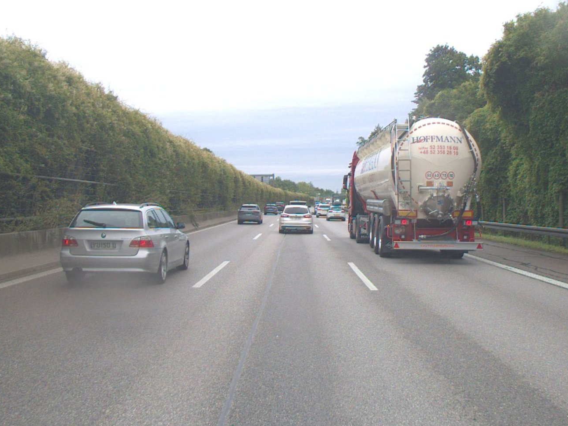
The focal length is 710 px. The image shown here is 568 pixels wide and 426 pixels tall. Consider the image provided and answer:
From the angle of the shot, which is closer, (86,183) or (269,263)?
(269,263)

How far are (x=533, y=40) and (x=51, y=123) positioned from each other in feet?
62.6

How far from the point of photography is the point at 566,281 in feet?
47.6

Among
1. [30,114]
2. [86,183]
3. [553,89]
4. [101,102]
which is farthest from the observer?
[553,89]

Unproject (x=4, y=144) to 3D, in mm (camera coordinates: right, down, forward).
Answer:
(-6174, -1439, 15930)

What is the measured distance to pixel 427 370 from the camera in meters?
6.64

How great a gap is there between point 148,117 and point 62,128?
11.9 m

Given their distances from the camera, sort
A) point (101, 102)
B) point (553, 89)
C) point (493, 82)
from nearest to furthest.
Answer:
1. point (101, 102)
2. point (553, 89)
3. point (493, 82)

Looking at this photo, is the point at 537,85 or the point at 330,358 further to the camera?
the point at 537,85

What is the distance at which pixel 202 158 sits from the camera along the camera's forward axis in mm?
45928

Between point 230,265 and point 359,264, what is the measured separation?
3348 millimetres

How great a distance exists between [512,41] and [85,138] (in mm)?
17558

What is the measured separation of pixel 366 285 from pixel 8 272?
278 inches

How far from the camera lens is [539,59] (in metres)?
26.3

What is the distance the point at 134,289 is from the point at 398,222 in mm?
9659

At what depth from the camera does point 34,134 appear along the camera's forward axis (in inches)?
679

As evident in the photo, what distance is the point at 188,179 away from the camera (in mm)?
41132

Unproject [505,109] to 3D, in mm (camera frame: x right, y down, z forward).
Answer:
(10014, -4434, 31572)

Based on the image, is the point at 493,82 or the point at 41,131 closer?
the point at 41,131

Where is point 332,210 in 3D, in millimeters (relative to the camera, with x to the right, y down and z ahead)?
(4555, -200, 66695)

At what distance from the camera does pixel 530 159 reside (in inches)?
1248

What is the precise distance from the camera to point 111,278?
1131 cm

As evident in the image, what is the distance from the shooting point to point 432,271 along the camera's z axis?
1663 centimetres
